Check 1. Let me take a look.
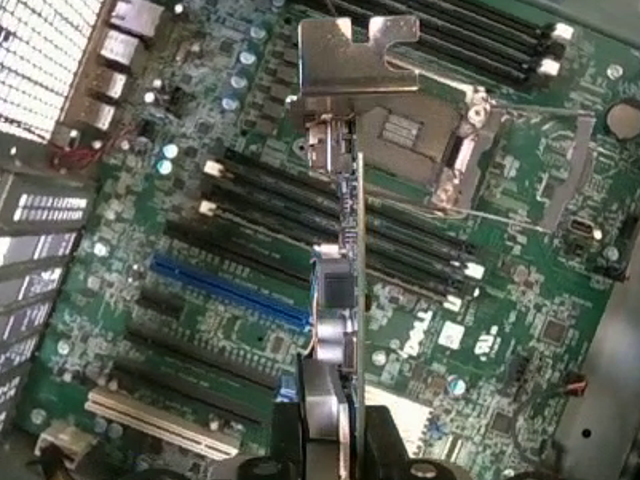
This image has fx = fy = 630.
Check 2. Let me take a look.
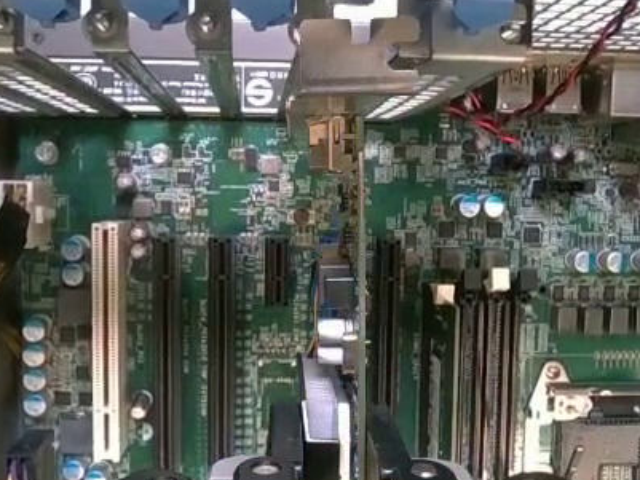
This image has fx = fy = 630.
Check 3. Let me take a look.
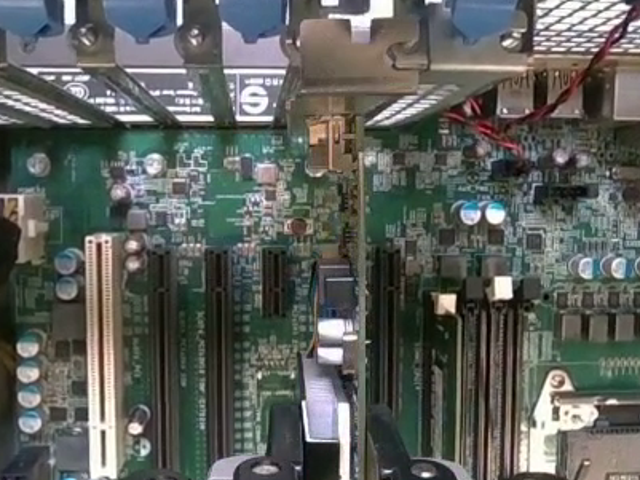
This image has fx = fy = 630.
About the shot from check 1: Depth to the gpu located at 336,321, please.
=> approximately 14.8 cm
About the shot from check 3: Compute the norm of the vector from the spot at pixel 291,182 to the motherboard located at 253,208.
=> approximately 1.7 cm
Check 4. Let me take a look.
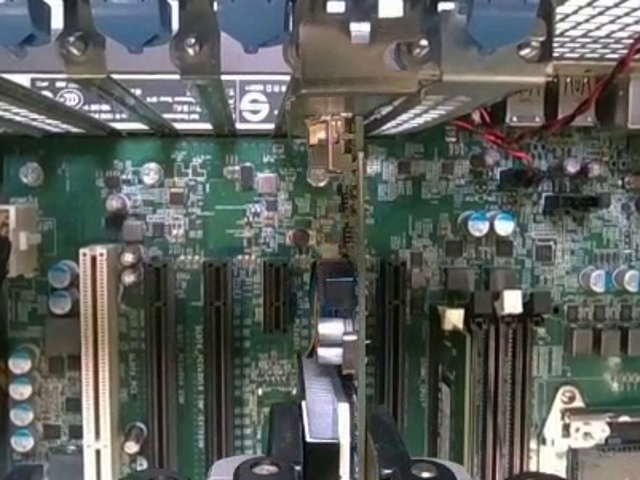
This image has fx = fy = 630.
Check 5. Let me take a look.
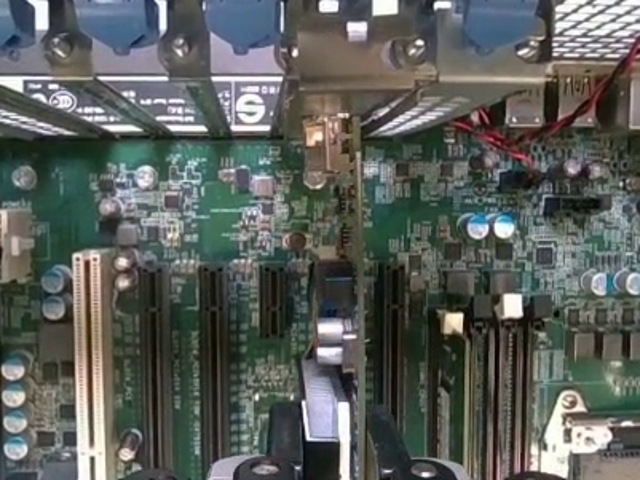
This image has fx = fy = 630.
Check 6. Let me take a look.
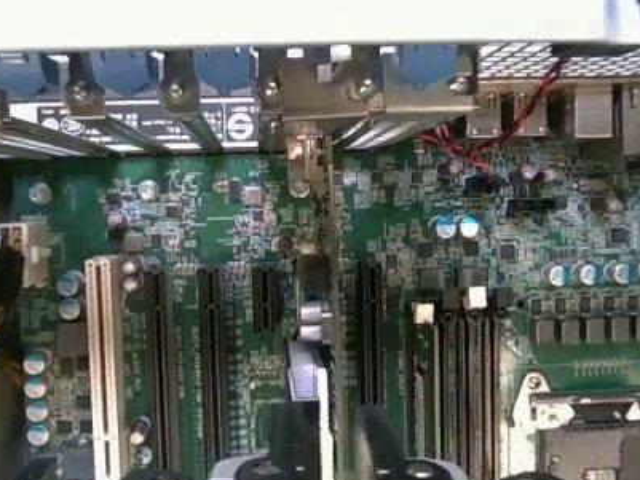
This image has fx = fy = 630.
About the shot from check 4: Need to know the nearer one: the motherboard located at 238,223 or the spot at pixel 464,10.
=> the spot at pixel 464,10
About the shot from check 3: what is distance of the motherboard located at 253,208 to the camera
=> approximately 22.9 cm
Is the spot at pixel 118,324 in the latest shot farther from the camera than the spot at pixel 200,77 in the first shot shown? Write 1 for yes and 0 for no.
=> 0
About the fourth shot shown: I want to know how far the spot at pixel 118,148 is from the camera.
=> approximately 21.5 cm
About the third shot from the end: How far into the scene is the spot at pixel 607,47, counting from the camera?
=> approximately 17.5 cm
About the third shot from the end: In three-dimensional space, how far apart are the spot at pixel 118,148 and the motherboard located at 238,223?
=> approximately 4.9 cm
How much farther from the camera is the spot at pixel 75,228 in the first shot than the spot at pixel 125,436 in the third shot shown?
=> 9.8 cm
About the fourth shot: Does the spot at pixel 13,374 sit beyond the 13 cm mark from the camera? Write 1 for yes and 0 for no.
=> 1
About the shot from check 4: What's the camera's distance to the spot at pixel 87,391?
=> approximately 20.8 cm
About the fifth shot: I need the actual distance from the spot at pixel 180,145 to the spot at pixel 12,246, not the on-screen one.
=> approximately 6.4 cm
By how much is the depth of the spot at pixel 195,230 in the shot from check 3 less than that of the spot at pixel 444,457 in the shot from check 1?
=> 12.3 cm
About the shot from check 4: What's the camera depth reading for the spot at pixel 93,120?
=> approximately 17.6 cm
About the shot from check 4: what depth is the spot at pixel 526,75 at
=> approximately 11.7 cm
